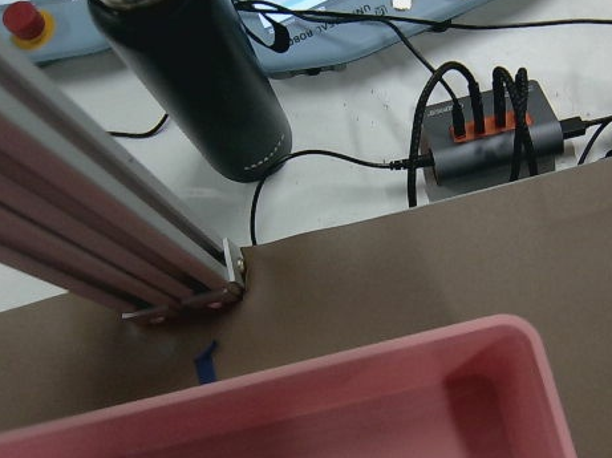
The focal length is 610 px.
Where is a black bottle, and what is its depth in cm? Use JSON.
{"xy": [170, 24], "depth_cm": 32.5}
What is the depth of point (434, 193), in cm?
47.2
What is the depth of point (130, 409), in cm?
24.1
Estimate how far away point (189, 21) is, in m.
0.330
